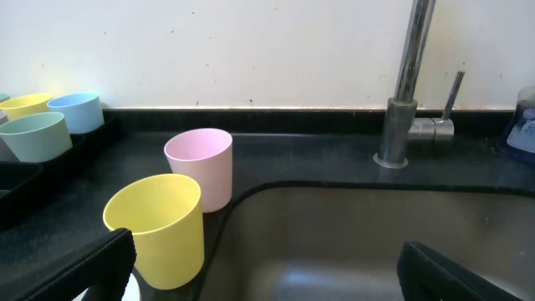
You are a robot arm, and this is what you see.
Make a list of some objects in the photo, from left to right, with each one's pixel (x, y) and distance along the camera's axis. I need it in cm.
1. yellow cup: [15, 108]; 43.3 cm
2. black tray: [25, 188]; 32.9 cm
3. green cup: [38, 137]; 35.9 cm
4. blue cup: [83, 112]; 44.5 cm
5. yellow cup: [163, 212]; 26.4 cm
6. pink cup: [205, 155]; 34.3 cm
7. metal sink: [278, 244]; 38.6 cm
8. metal faucet: [400, 125]; 36.4 cm
9. dish soap bottle: [517, 141]; 40.6 cm

